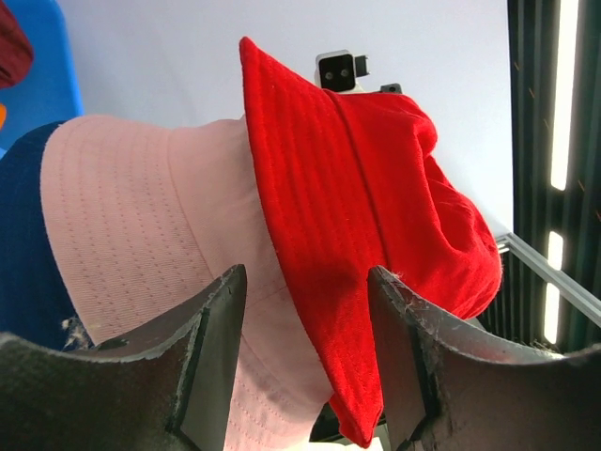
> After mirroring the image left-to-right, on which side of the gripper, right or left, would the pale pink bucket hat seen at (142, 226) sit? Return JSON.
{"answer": "right"}
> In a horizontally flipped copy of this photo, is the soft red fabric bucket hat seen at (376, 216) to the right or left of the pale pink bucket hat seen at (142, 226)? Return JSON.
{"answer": "left"}
